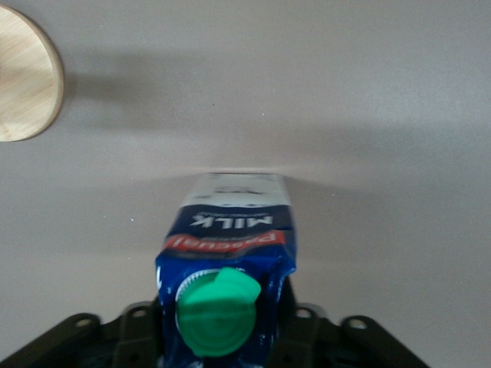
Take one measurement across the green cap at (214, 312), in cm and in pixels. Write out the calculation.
True size ~ 3.0 cm
Endpoints: (176, 312), (255, 312)
Size in pixels = 255 - 176 = 79 px
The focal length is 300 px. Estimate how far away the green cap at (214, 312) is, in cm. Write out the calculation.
Depth = focal length * true size / size in pixels = 300 * 3.0 / 79 = 11.4 cm
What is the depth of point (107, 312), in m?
0.335
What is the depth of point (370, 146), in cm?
29.2
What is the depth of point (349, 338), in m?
0.101
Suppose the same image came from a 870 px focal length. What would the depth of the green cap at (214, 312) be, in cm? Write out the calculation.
Depth = focal length * true size / size in pixels = 870 * 3.0 / 79 = 33.0 cm
